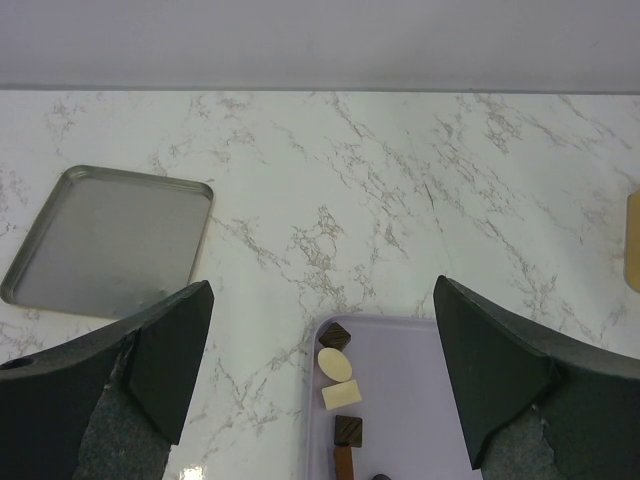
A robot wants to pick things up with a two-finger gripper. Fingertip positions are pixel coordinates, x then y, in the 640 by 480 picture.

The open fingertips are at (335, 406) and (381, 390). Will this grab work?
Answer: No

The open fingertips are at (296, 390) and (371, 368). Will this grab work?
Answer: Yes

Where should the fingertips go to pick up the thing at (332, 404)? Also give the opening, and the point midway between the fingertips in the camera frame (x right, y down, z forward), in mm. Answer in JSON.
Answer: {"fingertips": [[309, 385], [359, 371]], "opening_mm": 55, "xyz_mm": [9, 141, 403]}

